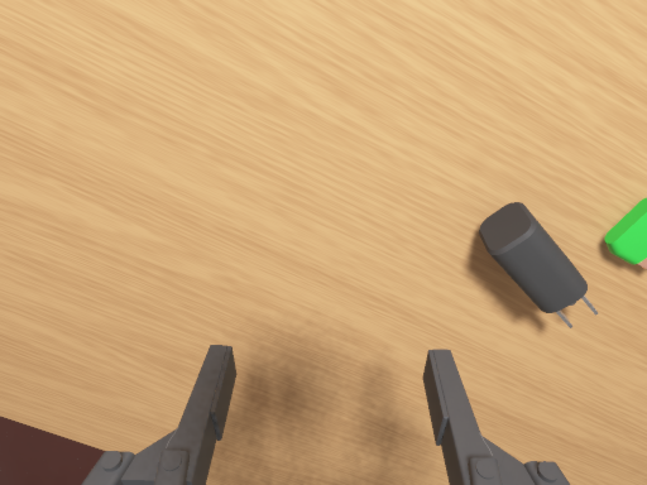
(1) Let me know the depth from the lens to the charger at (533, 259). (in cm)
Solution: About 18.4cm.
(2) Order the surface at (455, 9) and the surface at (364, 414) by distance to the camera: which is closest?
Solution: The surface at (455, 9).
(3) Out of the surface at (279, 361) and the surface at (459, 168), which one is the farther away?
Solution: The surface at (279, 361).
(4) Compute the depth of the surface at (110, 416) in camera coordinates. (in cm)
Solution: About 30.9cm.
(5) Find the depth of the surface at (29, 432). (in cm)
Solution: About 167.1cm.
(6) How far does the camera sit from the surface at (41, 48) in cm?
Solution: About 18.2cm.
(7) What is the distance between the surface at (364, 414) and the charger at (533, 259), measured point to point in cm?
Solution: About 16.3cm.
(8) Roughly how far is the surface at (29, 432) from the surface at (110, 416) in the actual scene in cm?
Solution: About 178.3cm.
